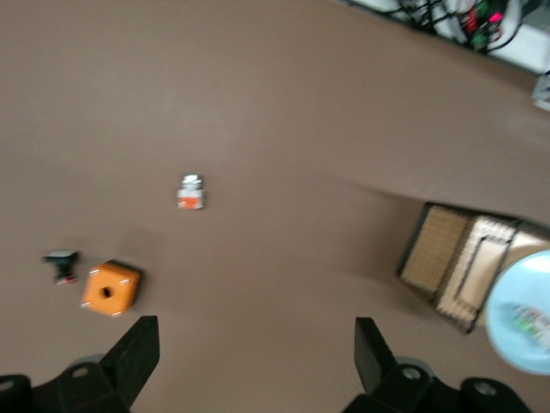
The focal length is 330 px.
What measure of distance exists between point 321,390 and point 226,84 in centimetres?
63.4

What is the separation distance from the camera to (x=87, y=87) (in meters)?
0.622

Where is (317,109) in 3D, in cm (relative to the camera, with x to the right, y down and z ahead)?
(7.4, -18.7, 62.0)

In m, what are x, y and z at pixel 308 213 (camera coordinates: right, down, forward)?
(0.058, 0.007, 0.641)

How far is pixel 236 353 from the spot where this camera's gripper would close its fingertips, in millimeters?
563

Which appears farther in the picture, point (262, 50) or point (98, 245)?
point (98, 245)

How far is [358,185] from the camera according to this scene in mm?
634

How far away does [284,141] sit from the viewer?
628 mm

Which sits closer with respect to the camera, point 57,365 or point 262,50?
point 262,50

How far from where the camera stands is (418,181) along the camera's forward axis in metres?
0.631

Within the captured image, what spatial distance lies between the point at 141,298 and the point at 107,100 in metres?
0.391

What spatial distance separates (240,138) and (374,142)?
9.93 inches

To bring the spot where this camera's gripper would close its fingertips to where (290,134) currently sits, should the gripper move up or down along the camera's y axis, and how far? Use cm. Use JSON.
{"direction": "up", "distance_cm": 20.4}

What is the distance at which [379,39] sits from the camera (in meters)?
0.604

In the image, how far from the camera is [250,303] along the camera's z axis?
0.662 metres

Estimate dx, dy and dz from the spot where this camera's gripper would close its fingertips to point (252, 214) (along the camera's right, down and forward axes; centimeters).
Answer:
(-3.9, -5.4, 47.9)

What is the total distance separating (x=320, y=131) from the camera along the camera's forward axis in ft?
2.049

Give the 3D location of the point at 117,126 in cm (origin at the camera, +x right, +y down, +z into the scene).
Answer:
(-30.5, -15.8, 63.0)

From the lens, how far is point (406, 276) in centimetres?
63.3

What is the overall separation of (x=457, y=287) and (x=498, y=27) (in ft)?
1.562

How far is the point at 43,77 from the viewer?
62.1 cm

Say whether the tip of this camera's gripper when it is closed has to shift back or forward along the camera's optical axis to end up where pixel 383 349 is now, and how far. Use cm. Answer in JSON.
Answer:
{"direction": "back", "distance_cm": 4.4}

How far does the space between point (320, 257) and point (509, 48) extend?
0.518m

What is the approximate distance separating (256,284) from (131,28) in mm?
535
